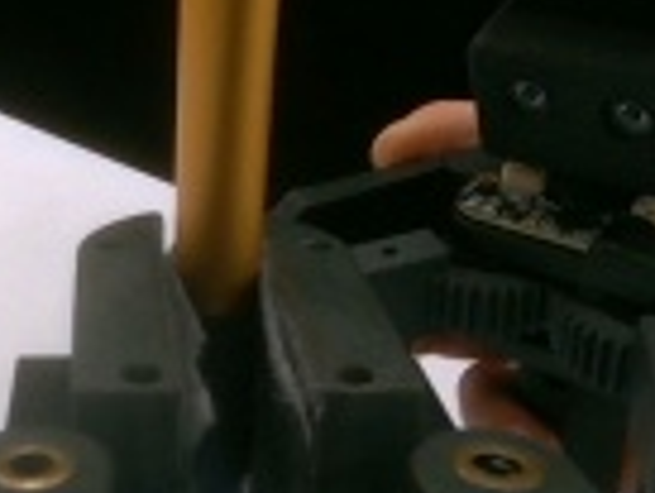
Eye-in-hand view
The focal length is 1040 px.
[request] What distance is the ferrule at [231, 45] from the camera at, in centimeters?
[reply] Roughly 8.8 cm from the viewpoint.
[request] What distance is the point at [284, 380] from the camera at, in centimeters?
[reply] Roughly 8.3 cm from the viewpoint.
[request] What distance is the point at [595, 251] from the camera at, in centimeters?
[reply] Roughly 21.1 cm from the viewpoint.
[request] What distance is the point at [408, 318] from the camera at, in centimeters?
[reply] Roughly 21.5 cm from the viewpoint.
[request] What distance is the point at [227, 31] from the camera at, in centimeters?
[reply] Roughly 8.7 cm from the viewpoint.
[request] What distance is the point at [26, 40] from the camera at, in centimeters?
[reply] Roughly 120.2 cm from the viewpoint.
